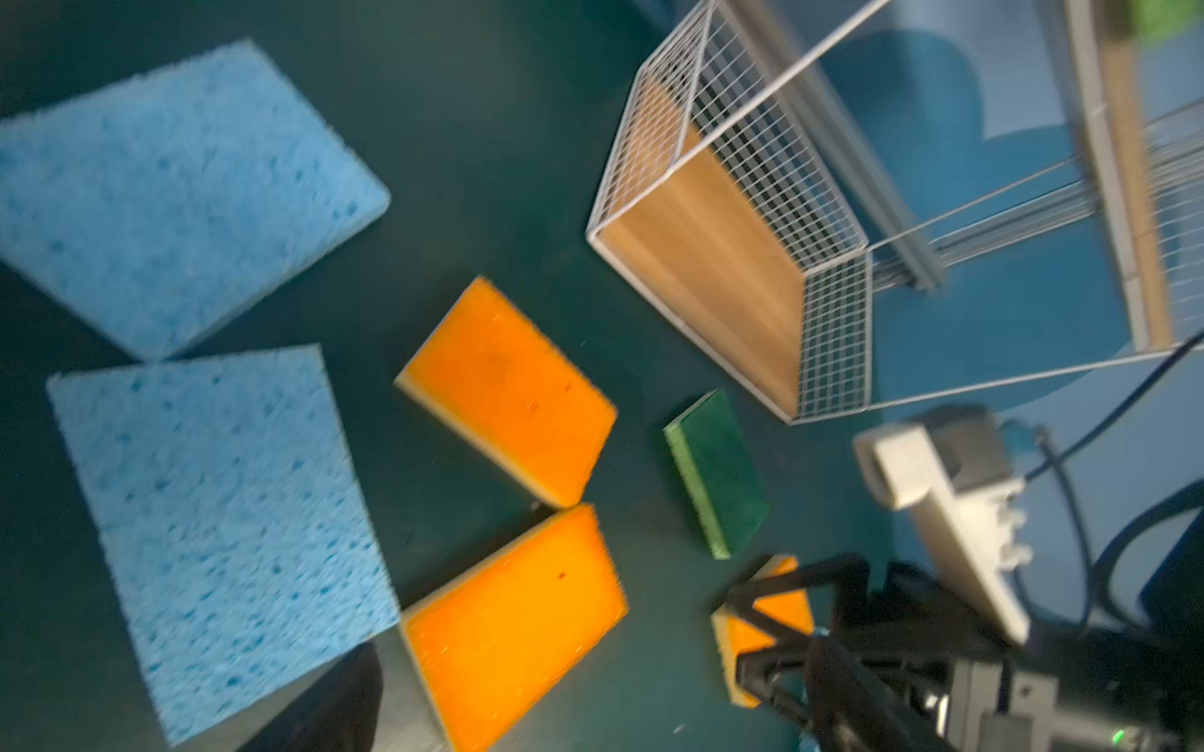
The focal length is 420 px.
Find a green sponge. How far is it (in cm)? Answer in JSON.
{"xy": [704, 437], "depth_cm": 32.5}
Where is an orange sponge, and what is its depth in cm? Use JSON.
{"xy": [486, 374], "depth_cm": 21.9}
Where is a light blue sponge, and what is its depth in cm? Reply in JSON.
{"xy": [182, 186], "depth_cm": 16.0}
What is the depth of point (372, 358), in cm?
20.4
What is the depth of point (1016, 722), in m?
0.158
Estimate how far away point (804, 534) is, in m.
0.435
